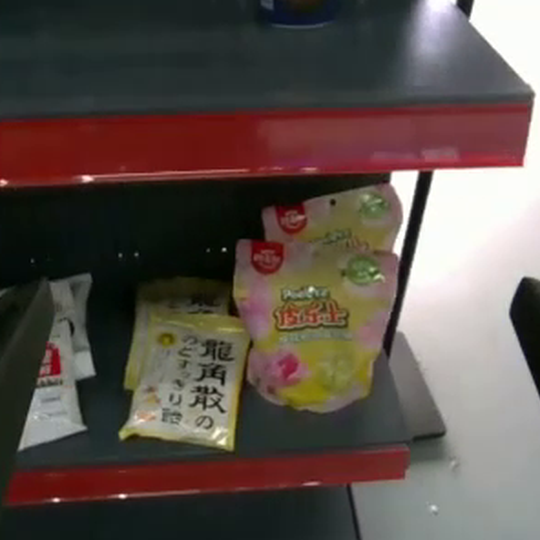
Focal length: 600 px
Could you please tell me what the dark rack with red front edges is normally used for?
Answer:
Holding and displaying goods
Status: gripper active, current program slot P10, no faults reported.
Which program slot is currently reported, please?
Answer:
Program slot P10
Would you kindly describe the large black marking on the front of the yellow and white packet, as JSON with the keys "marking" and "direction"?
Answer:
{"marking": "Japanese writing", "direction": "vertical"}
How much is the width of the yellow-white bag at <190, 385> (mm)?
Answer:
121
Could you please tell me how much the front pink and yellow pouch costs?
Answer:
I can't tell its price from the photo.
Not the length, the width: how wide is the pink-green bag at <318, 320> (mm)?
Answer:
156
